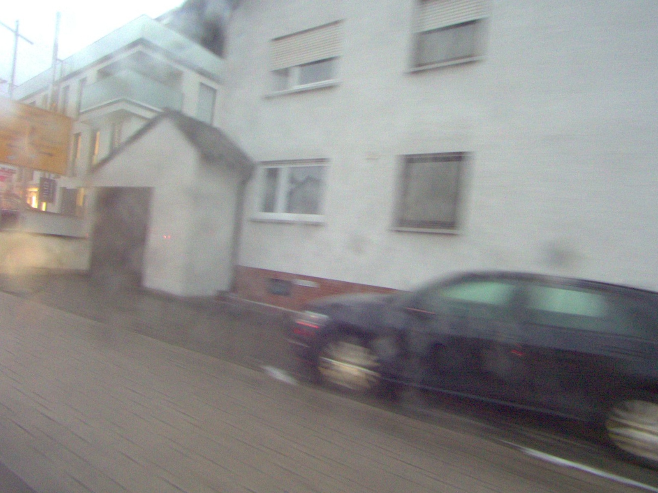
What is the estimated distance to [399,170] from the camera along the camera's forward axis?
24.8 ft

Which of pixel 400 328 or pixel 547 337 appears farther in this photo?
pixel 400 328

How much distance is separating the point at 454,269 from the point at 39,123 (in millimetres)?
10244

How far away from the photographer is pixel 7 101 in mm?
9233

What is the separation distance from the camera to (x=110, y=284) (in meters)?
9.36

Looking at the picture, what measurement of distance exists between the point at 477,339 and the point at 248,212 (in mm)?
6783

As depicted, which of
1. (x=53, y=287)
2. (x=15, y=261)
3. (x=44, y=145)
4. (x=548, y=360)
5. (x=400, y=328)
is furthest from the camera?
(x=44, y=145)

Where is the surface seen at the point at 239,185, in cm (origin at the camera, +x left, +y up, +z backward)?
(212, 137, -950)

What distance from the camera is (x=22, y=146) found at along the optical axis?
9.50 metres

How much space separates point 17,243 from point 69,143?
113 inches

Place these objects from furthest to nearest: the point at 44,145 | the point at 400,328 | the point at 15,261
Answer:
the point at 44,145 → the point at 15,261 → the point at 400,328

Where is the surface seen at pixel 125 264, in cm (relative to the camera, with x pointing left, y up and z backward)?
(500, -42, -968)

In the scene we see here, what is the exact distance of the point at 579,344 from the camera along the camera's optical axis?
11.6 ft

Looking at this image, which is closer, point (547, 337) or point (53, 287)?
point (547, 337)

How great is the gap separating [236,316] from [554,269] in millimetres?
5397

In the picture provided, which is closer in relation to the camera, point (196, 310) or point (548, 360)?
point (548, 360)

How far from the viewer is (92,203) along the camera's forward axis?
10.5 metres

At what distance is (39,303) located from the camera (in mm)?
6446

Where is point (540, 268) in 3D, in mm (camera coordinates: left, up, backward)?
(-3144, -311, -6203)

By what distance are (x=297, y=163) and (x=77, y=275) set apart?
6413 millimetres

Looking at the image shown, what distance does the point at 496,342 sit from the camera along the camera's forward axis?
373 cm

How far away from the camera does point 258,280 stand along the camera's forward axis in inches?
359

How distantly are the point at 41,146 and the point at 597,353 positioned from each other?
1181 cm
